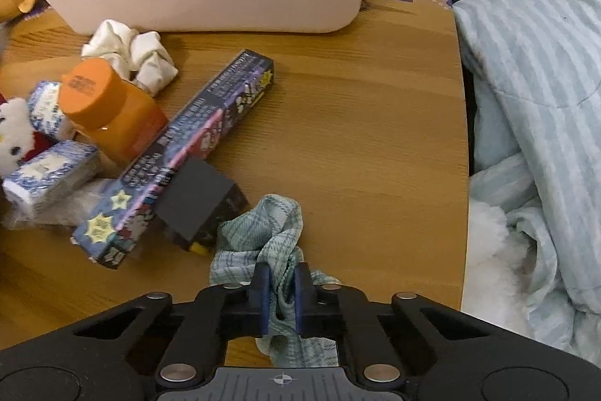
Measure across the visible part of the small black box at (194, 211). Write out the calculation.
Actual span ≈ 4.5 cm
Edge pixels: (172, 240), (224, 173)
Span in the image = √((224 − 172)² + (240 − 173)²) = 85 px
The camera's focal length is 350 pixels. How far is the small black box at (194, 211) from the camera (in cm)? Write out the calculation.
Depth = focal length × actual span / span in the image = 350 × 4.5 / 85 = 18.5 cm
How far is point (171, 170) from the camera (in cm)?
18.1
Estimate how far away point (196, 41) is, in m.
0.237
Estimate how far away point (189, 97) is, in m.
0.219
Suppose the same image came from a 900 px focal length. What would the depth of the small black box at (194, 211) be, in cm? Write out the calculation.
Depth = focal length × actual span / span in the image = 900 × 4.5 / 85 = 47.6 cm
